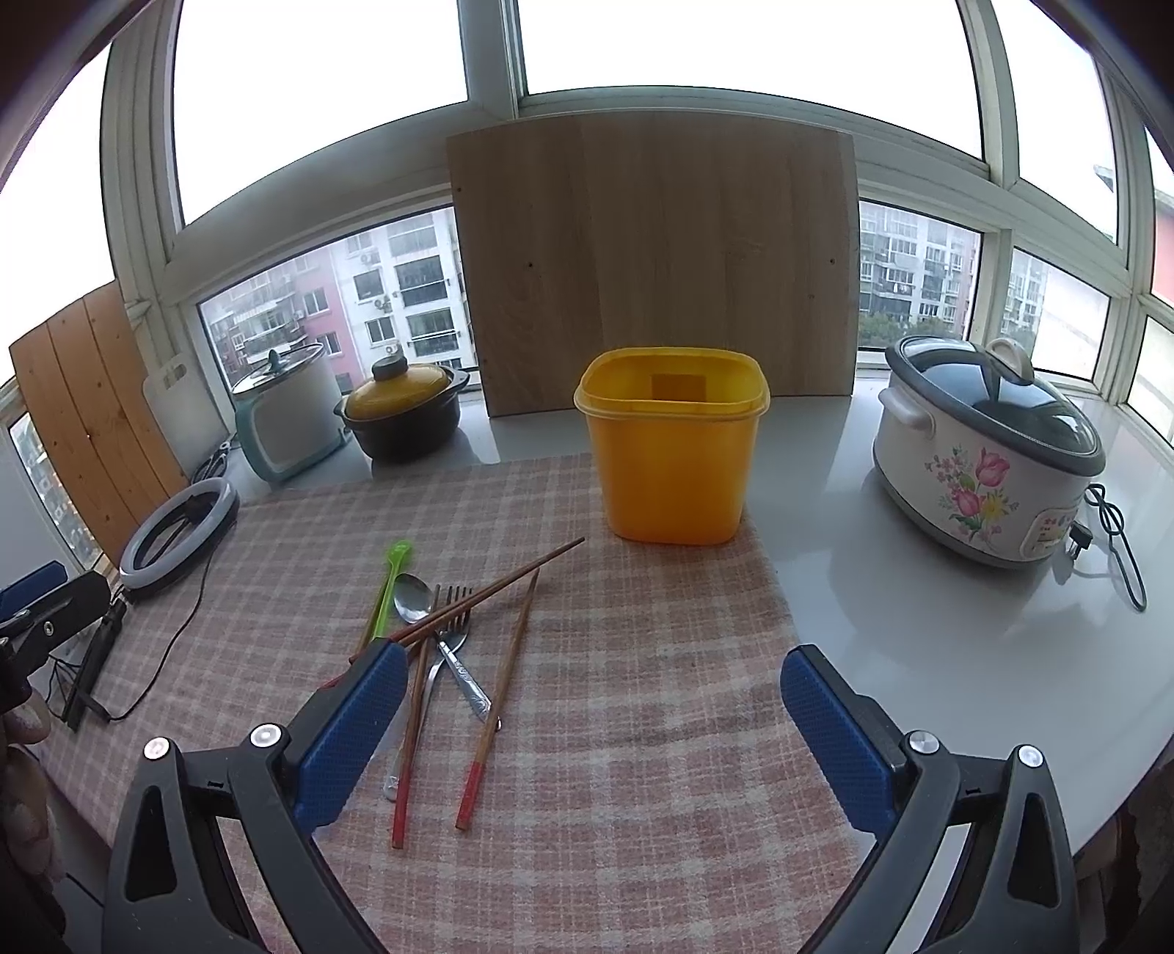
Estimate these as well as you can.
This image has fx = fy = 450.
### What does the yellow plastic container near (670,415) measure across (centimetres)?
Approx. 12.1 cm

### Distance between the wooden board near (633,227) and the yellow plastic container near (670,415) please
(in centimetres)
Approx. 34.7 cm

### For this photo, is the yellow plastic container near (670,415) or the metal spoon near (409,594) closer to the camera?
The yellow plastic container

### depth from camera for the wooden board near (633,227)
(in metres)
Approx. 0.486 m

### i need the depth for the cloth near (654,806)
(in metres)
Approx. 0.224 m

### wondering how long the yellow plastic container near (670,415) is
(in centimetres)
Approx. 17.4 cm

